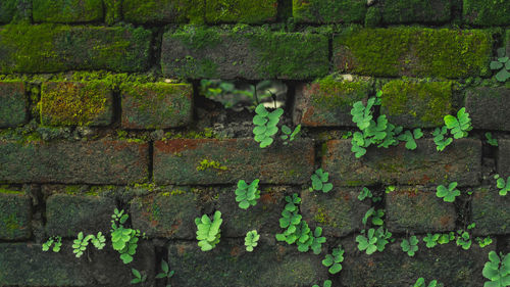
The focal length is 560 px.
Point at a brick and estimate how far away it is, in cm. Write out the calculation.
Pixel: (243, 55)
Edge pixels: (161, 53), (326, 55)
Span in pixels = sqrt((326 - 161)**2 + (55 - 53)**2) = 165 px
Actual span ~ 19.4 cm
Depth = focal length * actual span / span in pixels = 560 * 19.4 / 165 = 65.8 cm
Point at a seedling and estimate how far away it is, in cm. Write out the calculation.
Pixel: (265, 125)
Edge pixels: (262, 147), (266, 109)
Span in pixels = sqrt((266 - 262)**2 + (147 - 109)**2) = 38 px
Actual span ~ 4.4 cm
Depth = focal length * actual span / span in pixels = 560 * 4.4 / 38 = 64.8 cm
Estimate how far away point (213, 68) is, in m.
0.657
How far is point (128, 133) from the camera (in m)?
0.671
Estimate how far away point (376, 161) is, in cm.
66.9
